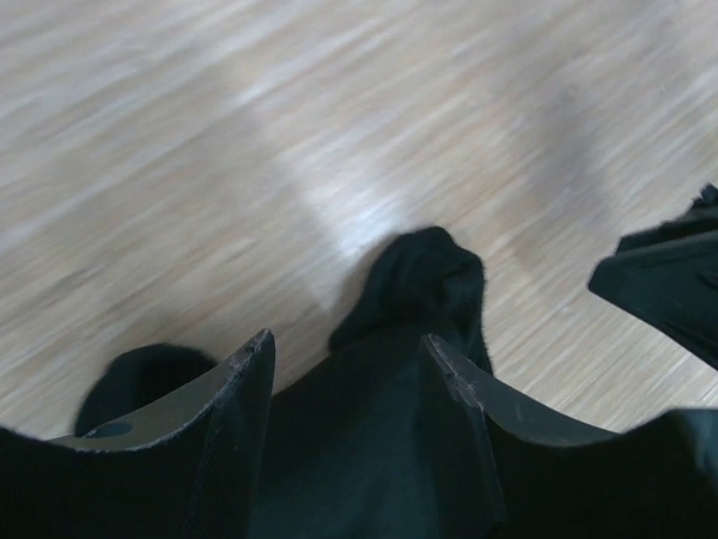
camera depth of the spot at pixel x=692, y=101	9.6 in
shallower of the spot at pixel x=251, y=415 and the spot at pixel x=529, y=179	the spot at pixel x=251, y=415
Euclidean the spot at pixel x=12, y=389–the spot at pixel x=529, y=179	8.7 in
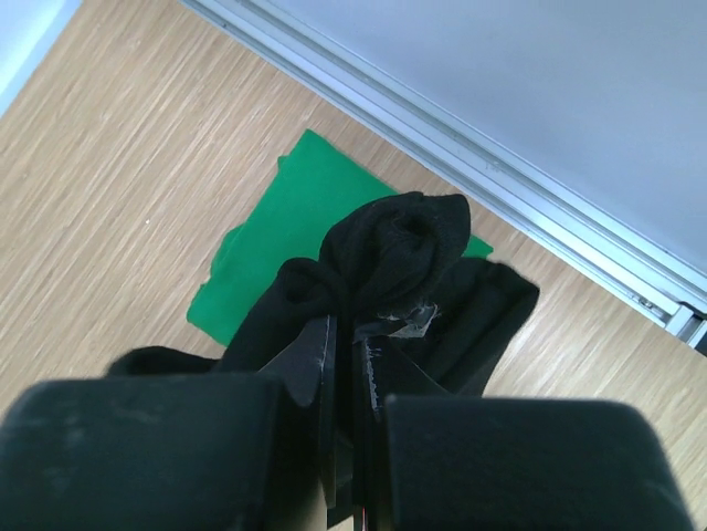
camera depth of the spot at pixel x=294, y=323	5.0 in
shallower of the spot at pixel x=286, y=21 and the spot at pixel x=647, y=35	the spot at pixel x=647, y=35
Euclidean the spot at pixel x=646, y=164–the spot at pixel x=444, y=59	6.3 in
